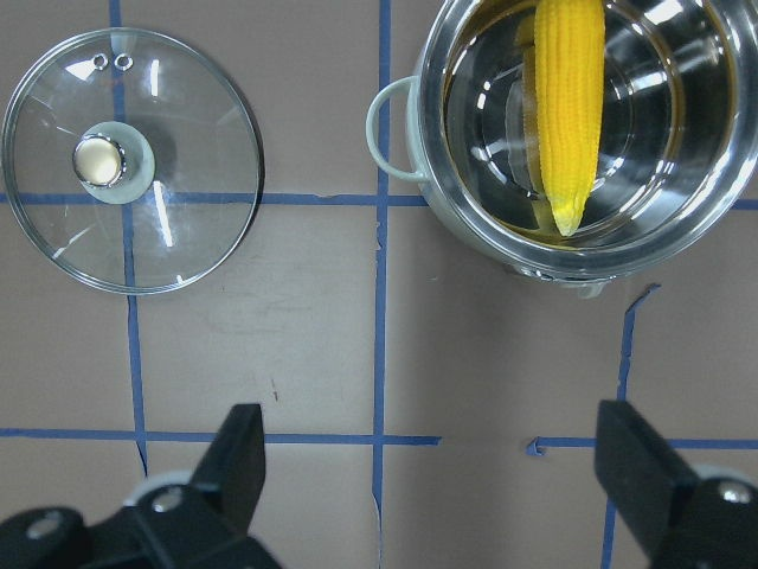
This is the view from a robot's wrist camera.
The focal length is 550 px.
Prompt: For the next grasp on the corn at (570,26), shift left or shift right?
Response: Right for the corn at (570,26).

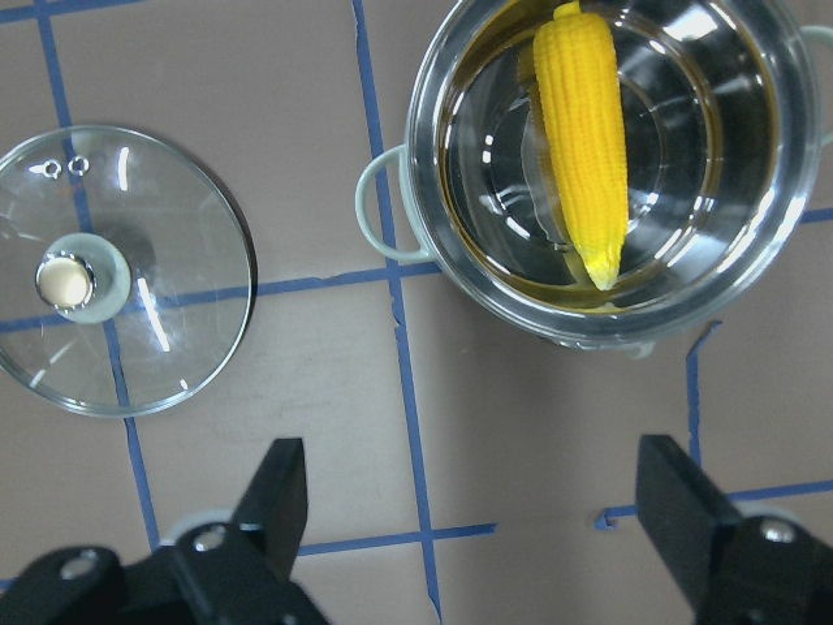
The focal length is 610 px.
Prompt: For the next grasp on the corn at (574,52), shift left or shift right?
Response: Right for the corn at (574,52).

